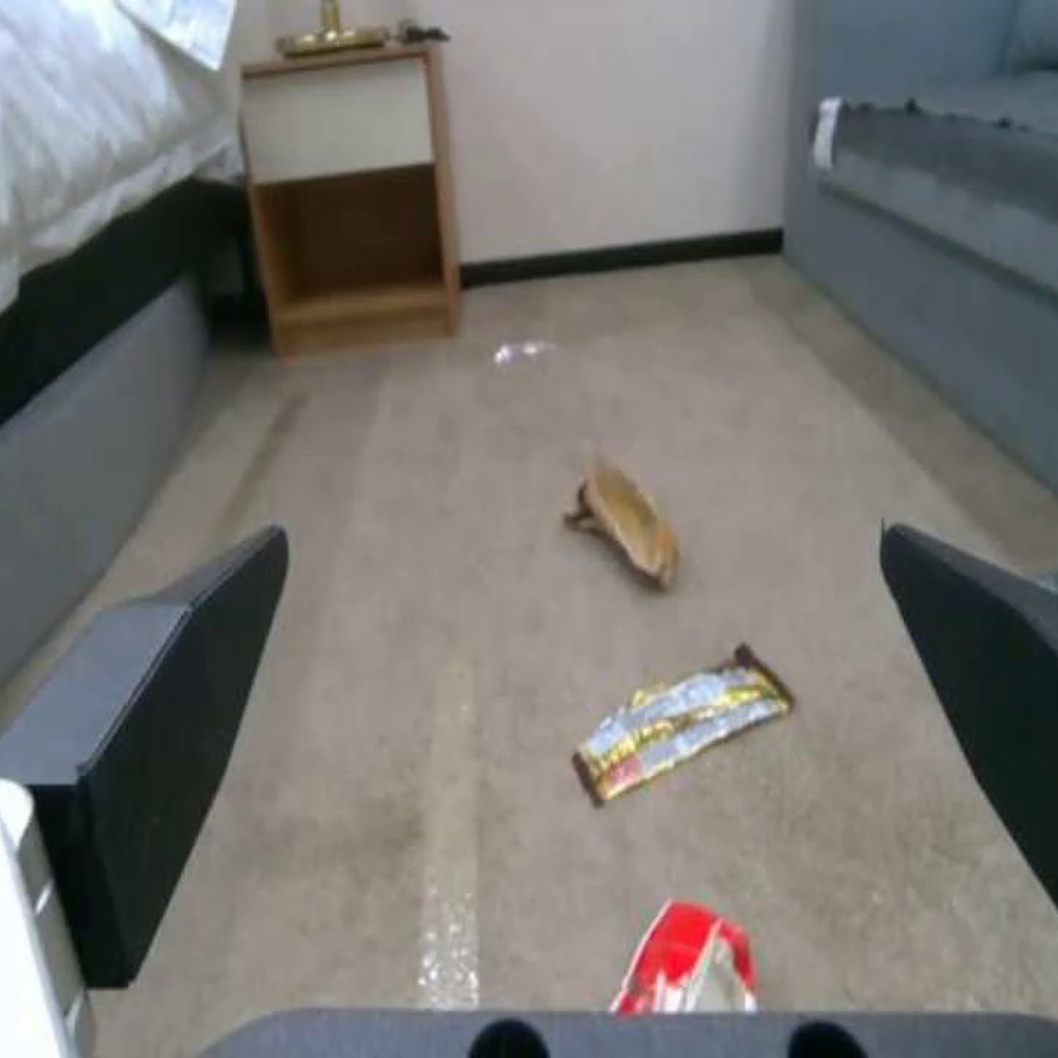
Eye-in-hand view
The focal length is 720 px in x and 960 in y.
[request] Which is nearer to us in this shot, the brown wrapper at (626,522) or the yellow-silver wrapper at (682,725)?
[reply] the yellow-silver wrapper
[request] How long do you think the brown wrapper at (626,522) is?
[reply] 15.1 centimetres
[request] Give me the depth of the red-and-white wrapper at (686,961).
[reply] 44.9 centimetres
